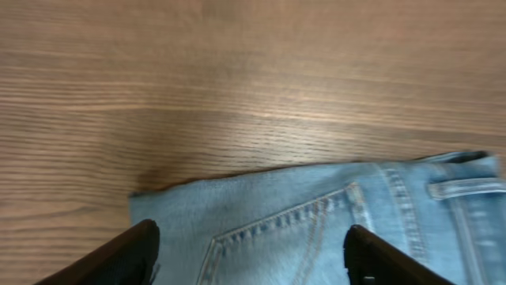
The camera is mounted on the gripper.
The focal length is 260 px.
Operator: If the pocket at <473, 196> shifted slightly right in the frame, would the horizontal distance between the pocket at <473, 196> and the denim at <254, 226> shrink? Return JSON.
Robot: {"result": "no"}
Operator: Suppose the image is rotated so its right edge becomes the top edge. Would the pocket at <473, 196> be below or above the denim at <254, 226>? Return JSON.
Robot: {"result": "above"}
